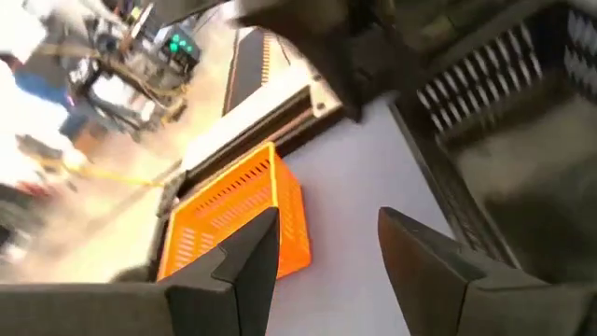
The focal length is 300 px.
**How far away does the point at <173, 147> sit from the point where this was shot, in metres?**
3.062 m

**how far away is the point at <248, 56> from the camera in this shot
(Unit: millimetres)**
2997 mm

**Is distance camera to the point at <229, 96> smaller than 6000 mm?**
yes

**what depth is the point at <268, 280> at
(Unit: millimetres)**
86 mm

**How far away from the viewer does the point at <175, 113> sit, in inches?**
141.9 in

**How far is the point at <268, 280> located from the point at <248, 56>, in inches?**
125.1 in

